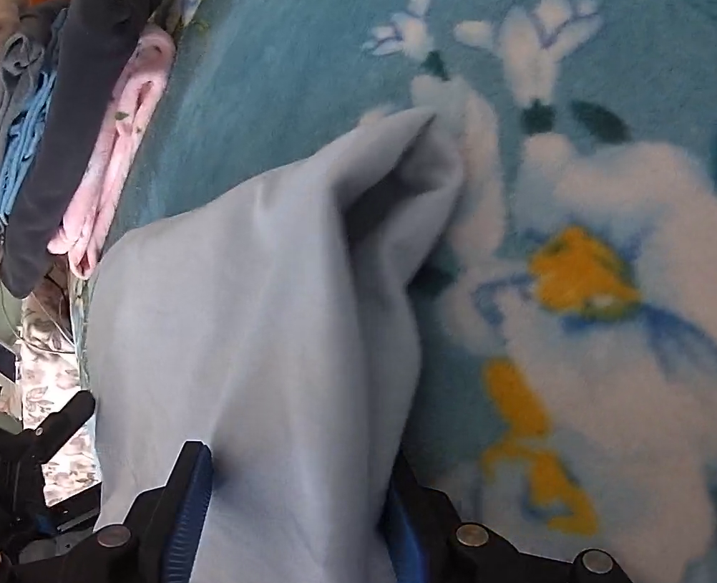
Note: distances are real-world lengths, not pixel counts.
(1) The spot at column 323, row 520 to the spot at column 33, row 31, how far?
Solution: ~427 millimeters
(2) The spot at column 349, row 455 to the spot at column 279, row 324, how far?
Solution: ~39 millimeters
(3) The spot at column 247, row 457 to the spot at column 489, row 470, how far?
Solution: ~65 millimeters
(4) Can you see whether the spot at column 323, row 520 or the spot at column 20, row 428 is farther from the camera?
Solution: the spot at column 20, row 428
